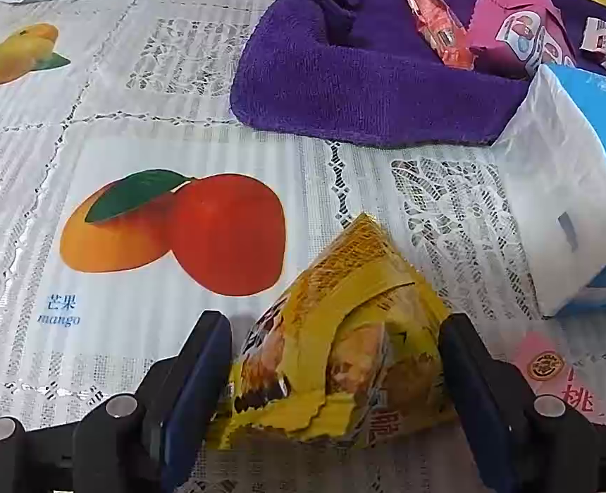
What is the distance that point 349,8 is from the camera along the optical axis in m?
0.245

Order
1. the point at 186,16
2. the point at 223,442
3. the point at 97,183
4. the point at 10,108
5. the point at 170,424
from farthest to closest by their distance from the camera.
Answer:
the point at 186,16
the point at 10,108
the point at 97,183
the point at 223,442
the point at 170,424

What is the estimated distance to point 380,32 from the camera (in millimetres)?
237

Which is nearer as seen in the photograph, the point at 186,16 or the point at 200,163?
the point at 200,163

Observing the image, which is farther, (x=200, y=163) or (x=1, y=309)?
(x=200, y=163)

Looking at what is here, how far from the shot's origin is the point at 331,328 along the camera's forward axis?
0.089 m

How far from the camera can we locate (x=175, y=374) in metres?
0.086

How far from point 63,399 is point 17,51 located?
221mm

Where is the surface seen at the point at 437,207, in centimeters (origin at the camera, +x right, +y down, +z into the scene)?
(5.3, -1.5, 16.4)

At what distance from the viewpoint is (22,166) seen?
0.158m

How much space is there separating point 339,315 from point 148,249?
0.079m

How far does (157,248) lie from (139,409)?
75 millimetres

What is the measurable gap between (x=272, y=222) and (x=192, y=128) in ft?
0.200

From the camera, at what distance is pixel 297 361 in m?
0.085

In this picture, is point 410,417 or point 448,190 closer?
point 410,417

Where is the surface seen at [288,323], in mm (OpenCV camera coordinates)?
(-3, 17, 94)

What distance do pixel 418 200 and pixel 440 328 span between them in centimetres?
7.5

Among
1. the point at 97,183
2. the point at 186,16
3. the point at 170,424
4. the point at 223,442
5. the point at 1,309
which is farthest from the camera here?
the point at 186,16

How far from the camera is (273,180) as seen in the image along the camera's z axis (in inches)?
6.49

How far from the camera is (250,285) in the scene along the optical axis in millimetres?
138

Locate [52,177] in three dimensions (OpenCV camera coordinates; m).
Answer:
(-0.103, -0.026, 0.155)

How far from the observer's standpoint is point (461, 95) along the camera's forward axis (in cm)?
16.3
